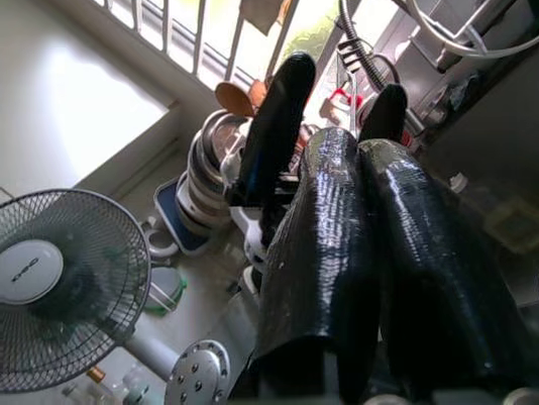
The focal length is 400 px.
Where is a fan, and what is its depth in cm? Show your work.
Location: (61, 299)
Edges: (70, 190), (88, 369)
Size in pixels = √((88 − 70)² + (369 − 190)²) = 180 px
Physical size ≈ 34.3 cm
Depth = focal length × physical size / size in pixels = 400 × 34.3 / 180 = 76.2 cm
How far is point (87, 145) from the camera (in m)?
1.139
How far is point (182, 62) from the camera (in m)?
1.118
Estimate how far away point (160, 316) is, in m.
1.269
